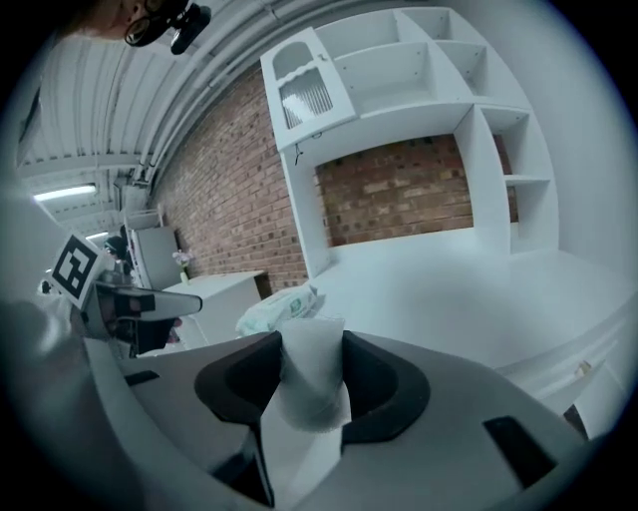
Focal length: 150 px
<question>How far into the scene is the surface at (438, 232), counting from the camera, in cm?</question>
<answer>53.9 cm</answer>
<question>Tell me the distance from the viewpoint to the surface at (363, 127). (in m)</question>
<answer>0.411 m</answer>
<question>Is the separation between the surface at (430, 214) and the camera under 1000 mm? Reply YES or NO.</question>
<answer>YES</answer>
